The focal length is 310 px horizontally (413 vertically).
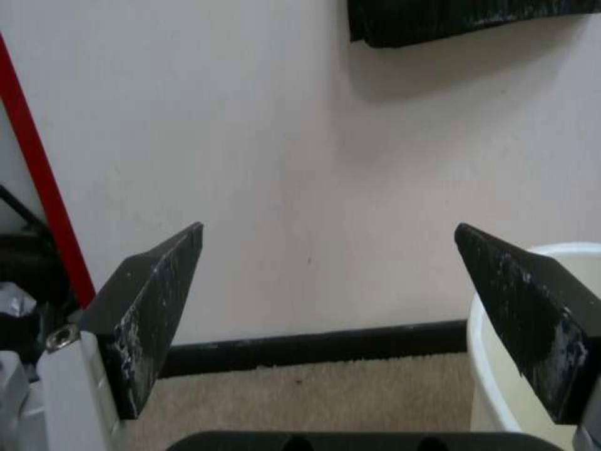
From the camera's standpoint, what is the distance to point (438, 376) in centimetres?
51.8

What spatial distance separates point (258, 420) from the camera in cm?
50.2

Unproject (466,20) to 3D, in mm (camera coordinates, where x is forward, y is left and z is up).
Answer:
(323, -179, 167)

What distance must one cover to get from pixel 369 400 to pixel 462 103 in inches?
14.50

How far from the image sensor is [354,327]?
55.4cm

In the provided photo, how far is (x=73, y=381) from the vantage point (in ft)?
0.21

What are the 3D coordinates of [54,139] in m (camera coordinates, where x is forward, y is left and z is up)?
(0.411, 0.334, 0.091)

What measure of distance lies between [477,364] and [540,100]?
0.35 m

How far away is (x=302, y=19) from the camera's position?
0.36 metres

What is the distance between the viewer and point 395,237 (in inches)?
18.86

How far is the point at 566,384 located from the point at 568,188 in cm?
50.3

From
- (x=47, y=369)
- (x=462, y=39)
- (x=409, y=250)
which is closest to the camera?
(x=47, y=369)

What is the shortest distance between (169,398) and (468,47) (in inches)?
24.54

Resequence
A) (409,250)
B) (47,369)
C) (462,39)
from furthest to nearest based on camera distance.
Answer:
1. (409,250)
2. (462,39)
3. (47,369)

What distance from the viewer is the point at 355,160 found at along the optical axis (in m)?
0.43

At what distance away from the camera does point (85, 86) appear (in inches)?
15.21

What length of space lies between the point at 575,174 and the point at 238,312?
542 millimetres

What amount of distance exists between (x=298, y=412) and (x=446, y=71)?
43.9 centimetres

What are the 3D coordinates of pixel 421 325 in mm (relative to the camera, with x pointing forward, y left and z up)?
(547, -218, -131)

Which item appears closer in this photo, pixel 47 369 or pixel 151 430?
pixel 47 369

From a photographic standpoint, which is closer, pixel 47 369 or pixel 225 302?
pixel 47 369

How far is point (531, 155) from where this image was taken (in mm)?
426
